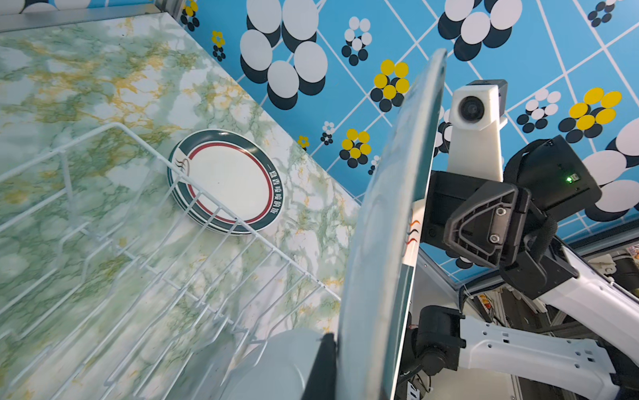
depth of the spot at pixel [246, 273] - 41.8 centimetres.
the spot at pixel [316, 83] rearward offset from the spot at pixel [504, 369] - 22.7 centimetres.
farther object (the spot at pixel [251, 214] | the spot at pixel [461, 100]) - The spot at pixel [251, 214].
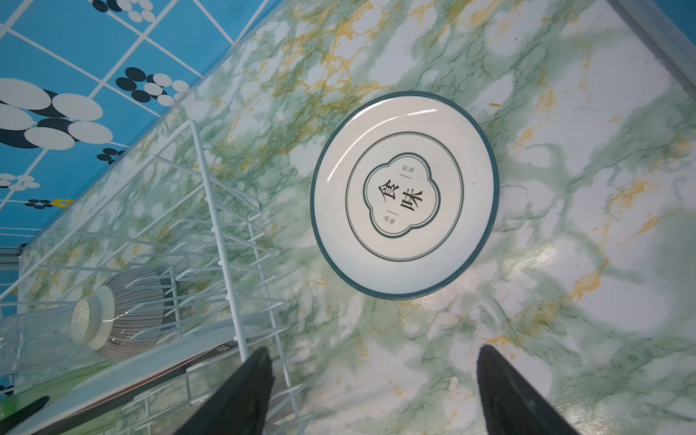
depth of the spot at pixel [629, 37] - 18.1 centimetres.
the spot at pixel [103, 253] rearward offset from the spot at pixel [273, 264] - 19.4 centimetres.
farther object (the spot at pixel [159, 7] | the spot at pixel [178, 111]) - The spot at pixel [178, 111].
